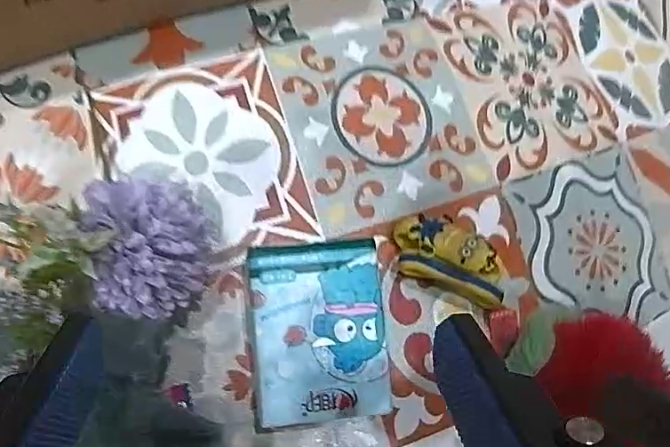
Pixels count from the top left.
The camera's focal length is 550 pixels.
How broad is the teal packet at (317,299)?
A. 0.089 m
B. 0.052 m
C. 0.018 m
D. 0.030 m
B

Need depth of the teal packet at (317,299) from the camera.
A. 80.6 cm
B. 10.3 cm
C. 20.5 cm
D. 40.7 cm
C

